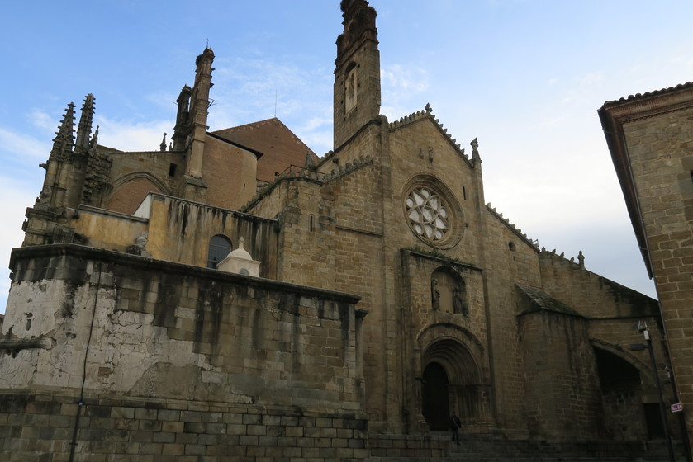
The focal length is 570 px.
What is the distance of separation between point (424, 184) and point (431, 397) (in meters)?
8.53

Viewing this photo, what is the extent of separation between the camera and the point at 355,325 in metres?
14.6

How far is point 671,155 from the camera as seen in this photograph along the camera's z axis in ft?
43.9

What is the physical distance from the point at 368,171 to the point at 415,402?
8.55 meters

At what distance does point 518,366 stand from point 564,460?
5.48 meters

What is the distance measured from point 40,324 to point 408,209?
1495 cm

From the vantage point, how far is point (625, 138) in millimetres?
13953

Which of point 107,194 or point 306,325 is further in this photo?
point 107,194

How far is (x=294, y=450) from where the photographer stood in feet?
40.5

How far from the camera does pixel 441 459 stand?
14.9 m

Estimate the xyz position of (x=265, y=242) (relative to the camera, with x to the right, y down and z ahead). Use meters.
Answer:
(-2.70, 0.40, 19.00)

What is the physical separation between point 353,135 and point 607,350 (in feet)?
43.3

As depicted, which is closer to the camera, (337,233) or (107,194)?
(337,233)

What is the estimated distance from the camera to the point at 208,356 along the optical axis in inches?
472

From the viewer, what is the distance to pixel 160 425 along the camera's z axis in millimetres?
11011

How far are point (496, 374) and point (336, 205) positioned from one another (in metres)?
8.90

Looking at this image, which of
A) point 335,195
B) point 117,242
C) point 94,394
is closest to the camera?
point 94,394

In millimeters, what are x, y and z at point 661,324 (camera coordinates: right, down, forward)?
(12001, 3577, 22325)

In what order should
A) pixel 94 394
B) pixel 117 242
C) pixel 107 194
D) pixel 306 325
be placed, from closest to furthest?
pixel 94 394 → pixel 306 325 → pixel 117 242 → pixel 107 194

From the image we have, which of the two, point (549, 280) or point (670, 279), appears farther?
point (549, 280)

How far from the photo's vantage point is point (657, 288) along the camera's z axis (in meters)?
12.6

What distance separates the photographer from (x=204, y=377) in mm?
11843

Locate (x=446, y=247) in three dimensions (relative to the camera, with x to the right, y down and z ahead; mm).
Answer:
(4017, 647, 23272)
